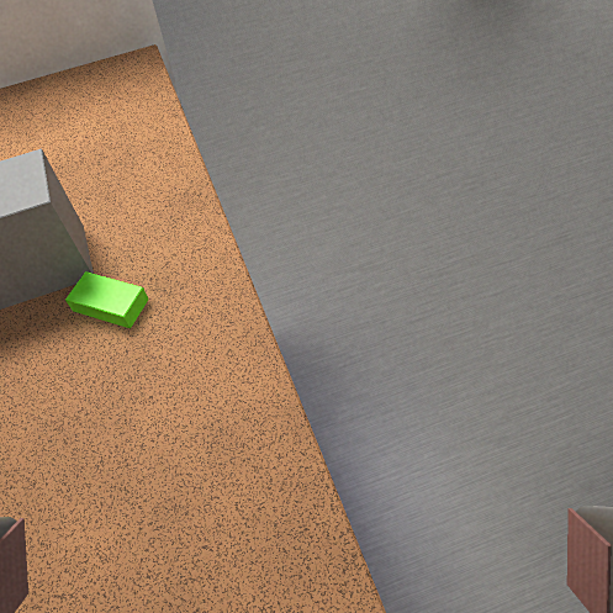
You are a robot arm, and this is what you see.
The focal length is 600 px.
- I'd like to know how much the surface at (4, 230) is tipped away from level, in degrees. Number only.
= 90
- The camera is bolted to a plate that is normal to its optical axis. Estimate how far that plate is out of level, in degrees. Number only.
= 35
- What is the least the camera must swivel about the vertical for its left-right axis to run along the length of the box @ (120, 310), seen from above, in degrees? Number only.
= 20
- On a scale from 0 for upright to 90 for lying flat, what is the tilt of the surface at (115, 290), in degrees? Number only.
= 90
